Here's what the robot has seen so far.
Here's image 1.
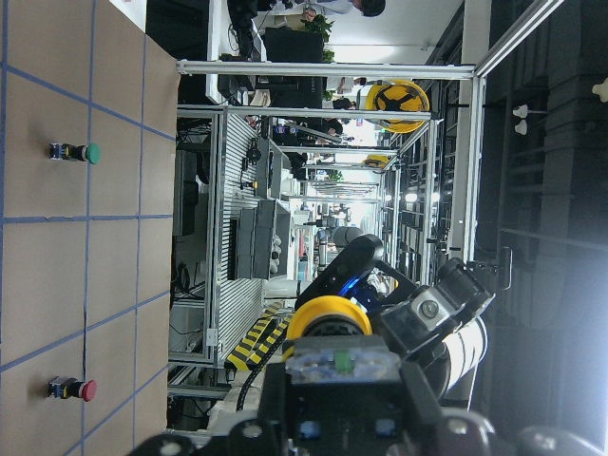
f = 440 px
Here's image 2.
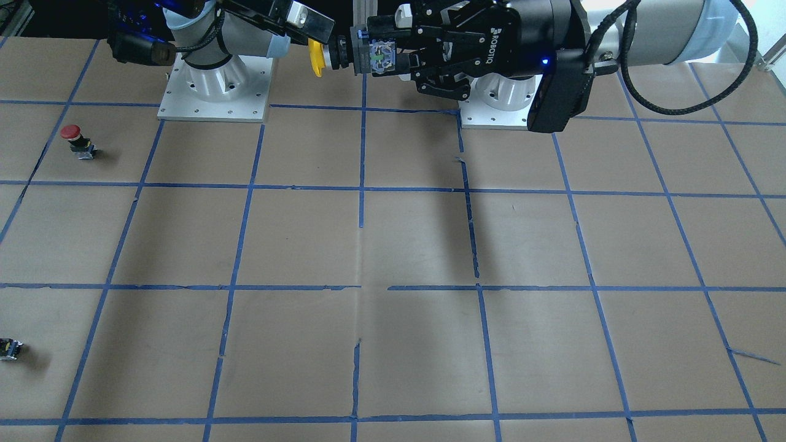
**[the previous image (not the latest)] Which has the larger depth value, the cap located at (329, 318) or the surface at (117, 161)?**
surface at (117, 161)

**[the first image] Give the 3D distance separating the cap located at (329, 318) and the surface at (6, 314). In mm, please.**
732

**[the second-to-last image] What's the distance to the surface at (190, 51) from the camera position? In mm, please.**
2102

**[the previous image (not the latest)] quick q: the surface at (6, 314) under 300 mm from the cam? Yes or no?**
no

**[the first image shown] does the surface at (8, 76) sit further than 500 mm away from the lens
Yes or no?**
yes

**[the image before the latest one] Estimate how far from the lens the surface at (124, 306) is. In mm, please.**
1116

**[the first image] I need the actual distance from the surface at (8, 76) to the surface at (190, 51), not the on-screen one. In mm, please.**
1539

